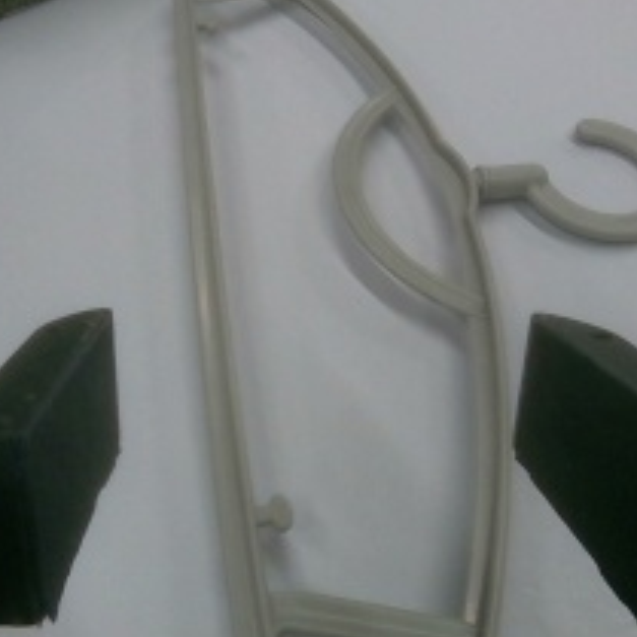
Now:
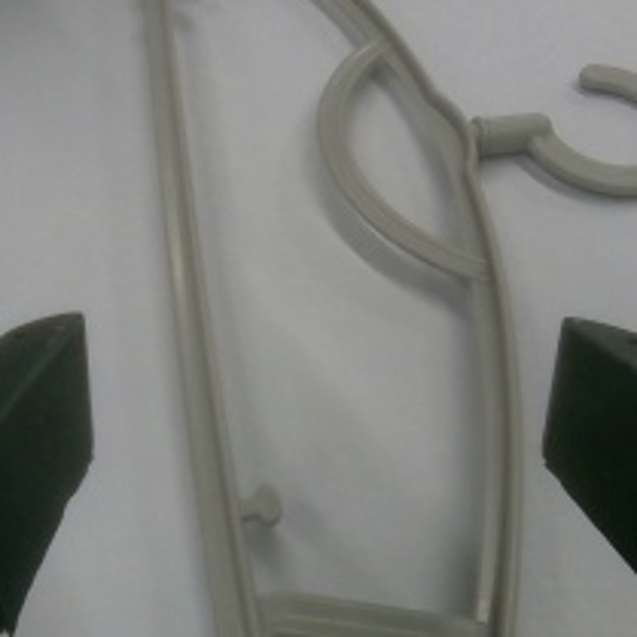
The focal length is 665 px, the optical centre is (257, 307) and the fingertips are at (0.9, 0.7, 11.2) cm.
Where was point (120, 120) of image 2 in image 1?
[151, 156]
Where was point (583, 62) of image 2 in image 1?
[579, 116]
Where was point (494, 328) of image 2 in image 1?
[488, 359]
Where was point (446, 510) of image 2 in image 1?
[441, 523]
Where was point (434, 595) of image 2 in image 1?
[428, 599]
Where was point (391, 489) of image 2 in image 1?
[392, 502]
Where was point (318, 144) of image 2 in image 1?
[333, 186]
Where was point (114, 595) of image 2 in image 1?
[139, 591]
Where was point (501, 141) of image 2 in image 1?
[501, 188]
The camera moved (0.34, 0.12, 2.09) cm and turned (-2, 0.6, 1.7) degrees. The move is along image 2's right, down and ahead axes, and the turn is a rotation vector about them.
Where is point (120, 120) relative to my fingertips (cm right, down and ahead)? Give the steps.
Same point in image 1: (151, 156)
Lens distortion: small
Corrected for the turn = (151, 156) rotated by (2, -0.6, -1.7) degrees = (138, 134)
Shift in x = 138 − 120 = 18 px
Pixels from centre = 138 − 257 = -119 px
Depth = (focal length × move right − pixels from centre × move ahead) / shift = (665 × 0.34 − (-119) × 2.09) / 18 = (226.1 − (-248.71)) / 18 = 474.81 / 18 = 26.4 cm
Right of the camera = (x − centre x) × depth / focal length = (120 − 257) × 26.4 / 665 = -5.4 cm
Down from the camera = (y − centre y) × depth / focal length = (120 − 307) × 26.4 / 665 = -7.4 cm
From the fingertips = (right, down, depth) − fingertips = (-5.4, -7.4, 26.4) − (0.9, 0.7, 11.2) = (-6.3, -8.1, 15.2) cm
Between the fingers? no
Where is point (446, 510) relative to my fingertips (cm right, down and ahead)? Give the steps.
Same point in image 1: (441, 523)
Lens distortion: small
Corrected for the turn = (441, 523) rotated by (2, -0.6, -1.7) degrees = (438, 492)
Shift in y = 492 − 510 = -18 px
Pixels from centre = 492 − 307 = 185 px
Depth = (focal length × move down − pixels from centre × move ahead) / shift = (665 × 0.12 − 185 × 2.09) / (-18) = (79.8 − 386.65) / (-18) = -306.85 / (-18) = 17.0 cm
Right of the camera = (x − centre x) × depth / focal length = (446 − 257) × 17.0 / 665 = 4.8 cm
Down from the camera = (y − centre y) × depth / focal length = (510 − 307) × 17.0 / 665 = 5.2 cm
From the fingertips = (right, down, depth) − fingertips = (4.8, 5.2, 17.0) − (0.9, 0.7, 11.2) = (3.9, 4.5, 5.8) cm
Between the fingers? no
